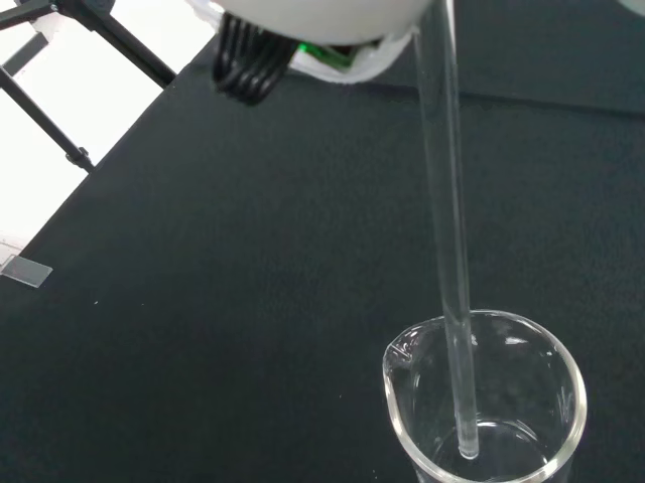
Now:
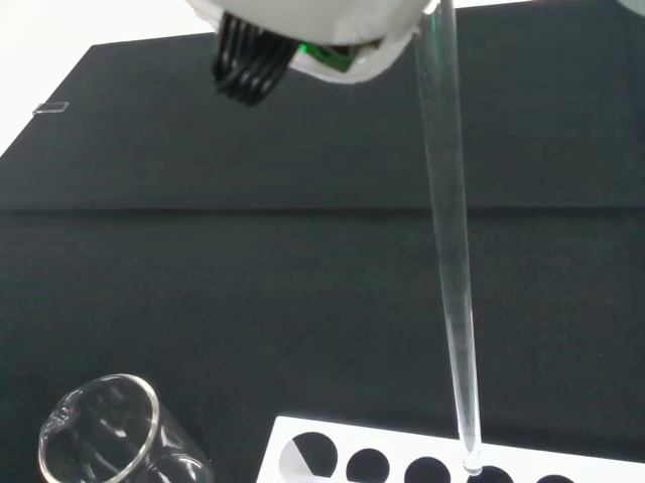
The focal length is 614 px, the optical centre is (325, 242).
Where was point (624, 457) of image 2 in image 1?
out of view
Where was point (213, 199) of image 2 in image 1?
[521, 88]
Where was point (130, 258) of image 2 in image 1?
[410, 148]
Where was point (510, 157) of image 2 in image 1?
out of view
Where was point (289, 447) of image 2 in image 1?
out of view
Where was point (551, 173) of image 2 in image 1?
out of view
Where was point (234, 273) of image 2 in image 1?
[562, 188]
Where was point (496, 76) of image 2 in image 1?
out of view
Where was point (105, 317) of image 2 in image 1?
[382, 217]
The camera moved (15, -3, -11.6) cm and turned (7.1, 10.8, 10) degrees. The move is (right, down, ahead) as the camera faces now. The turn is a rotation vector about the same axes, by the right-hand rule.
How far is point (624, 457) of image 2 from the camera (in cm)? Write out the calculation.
In image 1: out of view, so can't triangulate
Depth ≈ 36.8 cm
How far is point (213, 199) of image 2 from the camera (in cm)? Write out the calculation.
In image 1: (521, 88)
Lens distortion: small
Corrected for the turn = (521, 88) rotated by (-7.1, -10.8, -10) degrees = (375, 151)
Shift in x = 375 - 213 = 162 px
Pixels from centre = 375 - 325 = 50 px
Depth = (focal length * move right - pixels from centre * move ahead) / shift = (614 * 15 - 50 * (-11.6)) / 162 = (9210 - (-580)) / 162 = 9790 / 162 = 60.4 cm
